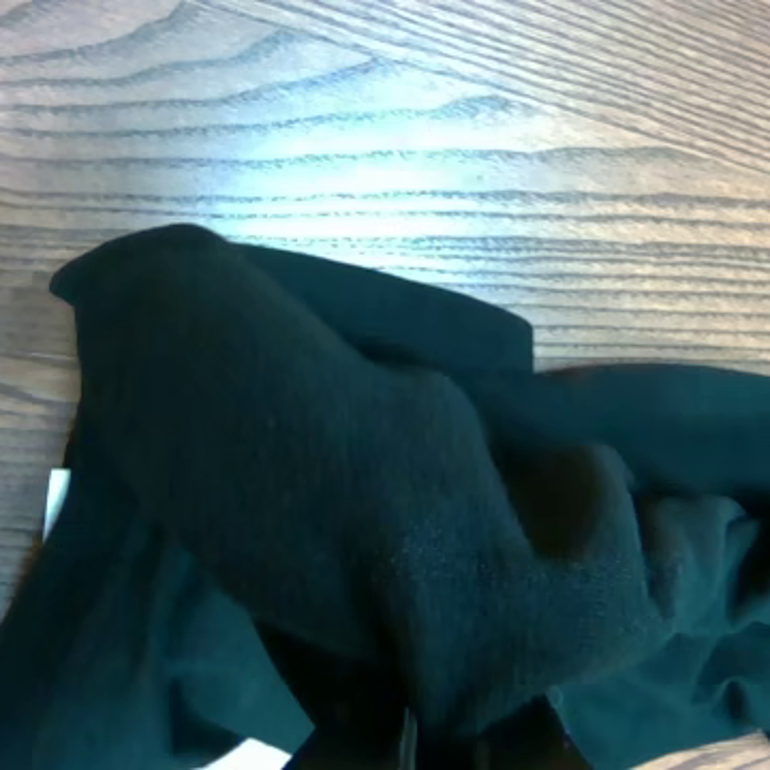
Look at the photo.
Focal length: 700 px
Left of the end effector or right of it, where's the black fabric @ [668, 548]?
=> Right, no doubt.
If we only count the gripper's forward direction, how far is the black fabric @ [668, 548] from the fingertips (cm)? A rough figure will do.
=> Approx. 17 cm.
